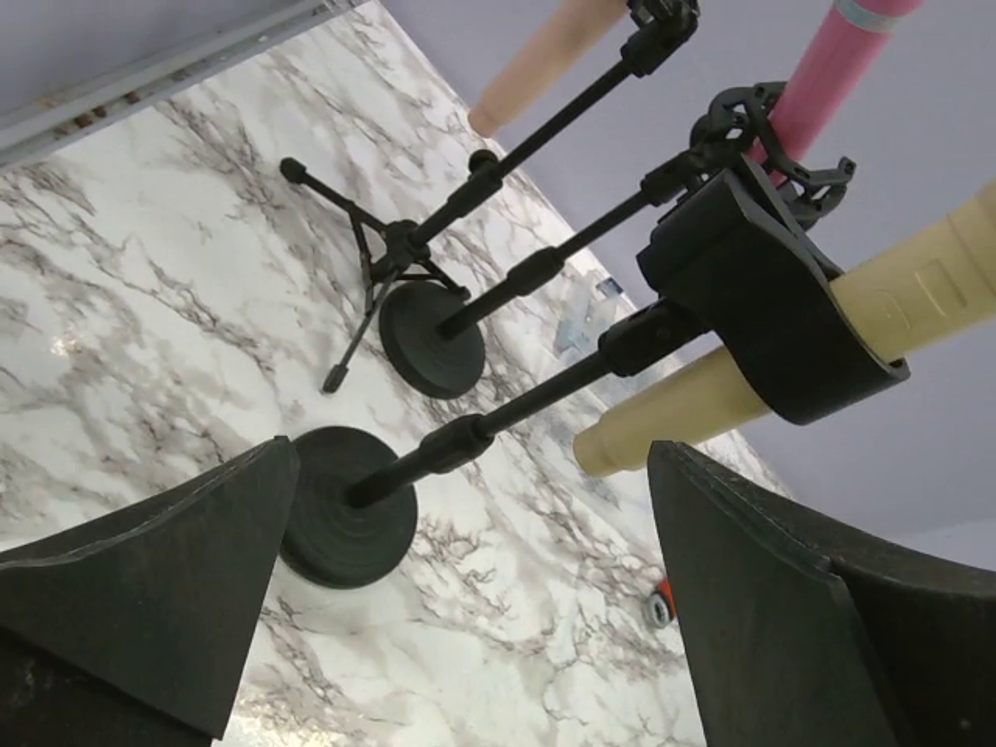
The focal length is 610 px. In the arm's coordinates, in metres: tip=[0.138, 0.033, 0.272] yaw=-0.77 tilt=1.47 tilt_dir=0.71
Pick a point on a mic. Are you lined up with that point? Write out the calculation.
Mic: at (856, 30)
Going straight down, the gripper lands at: (137, 614)
Gap right in the picture ≈ 0.150 m
Gap up in the picture ≈ 0.246 m
Picture right, in the arm's axes = (cos(yaw), sin(yaw)) = (cos(-0.77), sin(-0.77)) = (0.718, -0.696)
Picture up, in the arm's axes = (-sin(yaw), cos(yaw)) = (0.696, 0.718)
Move = gap right · picture right + gap up · picture up = 0.150 · (0.718, -0.696) + 0.246 · (0.696, 0.718) = (0.279, 0.072) m
New position = tip + move = (0.138, 0.033) + (0.279, 0.072) = (0.417, 0.105) m
Distance to move = √(0.279² + 0.072²) = 0.288 m
Lined up (within 0.02 m)? 0.288 ≥ 0.02, so no
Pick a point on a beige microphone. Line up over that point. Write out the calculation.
Beige microphone: at (551, 39)
Going straight down, the gripper lands at: (137, 614)
Gap right in the picture ≈ 0.088 m
Gap up in the picture ≈ 0.350 m
Picture right, in the arm's axes = (cos(yaw), sin(yaw)) = (cos(-0.77), sin(-0.77)) = (0.718, -0.696)
Picture up, in the arm's axes = (-sin(yaw), cos(yaw)) = (0.696, 0.718)
Move = gap right · picture right + gap up · picture up = 0.088 · (0.718, -0.696) + 0.350 · (0.696, 0.718) = (0.307, 0.190) m
New position = tip + move = (0.138, 0.033) + (0.307, 0.190) = (0.445, 0.223) m
Distance to move = √(0.307² + 0.190²) = 0.361 m
Lined up before the move (within 0.02 m)? 0.361 ≥ 0.02, so no
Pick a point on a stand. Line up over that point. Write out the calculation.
Stand: at (444, 369)
Going straight down, the gripper lands at: (137, 614)
Gap right in the picture ≈ 0.175 m
Gap up in the picture ≈ 0.222 m
Picture right, in the arm's axes = (cos(yaw), sin(yaw)) = (cos(-0.77), sin(-0.77)) = (0.718, -0.696)
Picture up, in the arm's axes = (-sin(yaw), cos(yaw)) = (0.696, 0.718)
Move = gap right · picture right + gap up · picture up = 0.175 · (0.718, -0.696) + 0.222 · (0.696, 0.718) = (0.280, 0.038) m
New position = tip + move = (0.138, 0.033) + (0.280, 0.038) = (0.418, 0.071) m
Distance to move = √(0.280² + 0.038²) = 0.283 m
Lined up before the move (within 0.02 m)? 0.283 ≥ 0.02, so no
